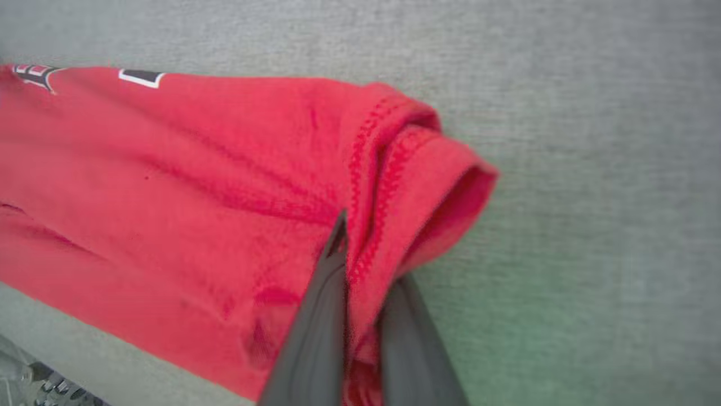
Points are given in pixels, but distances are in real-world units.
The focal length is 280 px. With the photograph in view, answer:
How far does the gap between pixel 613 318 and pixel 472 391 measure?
0.164 feet

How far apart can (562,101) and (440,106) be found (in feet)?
0.127

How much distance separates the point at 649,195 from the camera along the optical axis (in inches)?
3.15

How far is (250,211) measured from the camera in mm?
119

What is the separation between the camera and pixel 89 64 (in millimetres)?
152

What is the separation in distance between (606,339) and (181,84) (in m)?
0.193

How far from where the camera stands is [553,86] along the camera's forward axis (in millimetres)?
89

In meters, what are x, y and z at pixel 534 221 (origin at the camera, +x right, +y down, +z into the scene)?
(0.057, 0.007, 0.088)

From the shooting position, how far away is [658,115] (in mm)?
81

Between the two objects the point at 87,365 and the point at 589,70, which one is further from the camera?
the point at 87,365

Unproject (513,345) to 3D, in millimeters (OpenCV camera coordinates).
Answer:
(51, 48, 88)

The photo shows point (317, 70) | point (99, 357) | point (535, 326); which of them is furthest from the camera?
point (99, 357)

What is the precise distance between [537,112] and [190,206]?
145 millimetres

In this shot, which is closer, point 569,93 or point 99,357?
point 569,93

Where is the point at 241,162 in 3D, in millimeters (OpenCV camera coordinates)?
(-51, -16, 120)

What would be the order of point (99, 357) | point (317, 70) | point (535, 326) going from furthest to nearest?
point (99, 357) > point (317, 70) > point (535, 326)

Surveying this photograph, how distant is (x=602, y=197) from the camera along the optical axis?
0.273ft

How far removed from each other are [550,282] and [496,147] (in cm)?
4.7

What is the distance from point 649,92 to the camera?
0.082 meters

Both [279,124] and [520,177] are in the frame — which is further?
[279,124]

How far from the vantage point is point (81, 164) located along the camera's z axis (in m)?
0.149

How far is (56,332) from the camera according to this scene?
15.7 cm

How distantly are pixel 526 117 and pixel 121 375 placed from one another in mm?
226
